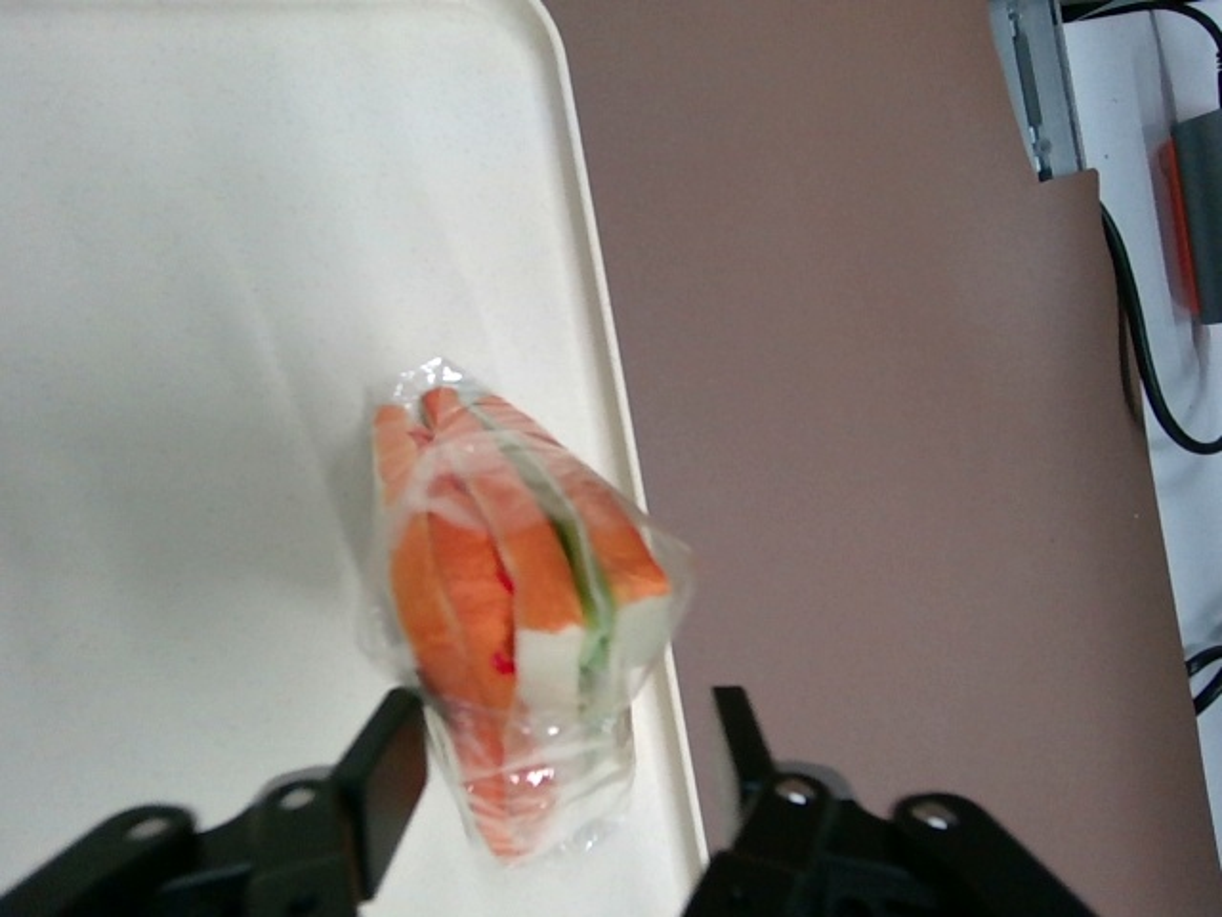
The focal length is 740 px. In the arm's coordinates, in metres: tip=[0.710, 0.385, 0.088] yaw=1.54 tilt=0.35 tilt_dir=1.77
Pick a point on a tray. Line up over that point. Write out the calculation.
Tray: at (210, 287)
Spot straight below the gripper: (573, 712)
Gap right in the image: about -0.080 m
Gap up in the image: about 0.102 m
Image right, in the arm's axes = (cos(yaw), sin(yaw)) = (cos(1.54), sin(1.54)) = (0.031, 1.000)
Image up, in the arm's axes = (-sin(yaw), cos(yaw)) = (-1.000, 0.031)
Move = gap right * image right + gap up * image up = -0.080 * (0.031, 1.000) + 0.102 * (-1.000, 0.031) = (-0.104, -0.077) m
Goal = tip + move = (0.710, 0.385) + (-0.104, -0.077) = (0.606, 0.308) m
Distance to move = sqrt((-0.104)^2 + (-0.077)^2) = 0.129 m
Lined up already (within 0.02 m)? 0.129 >= 0.02, so no
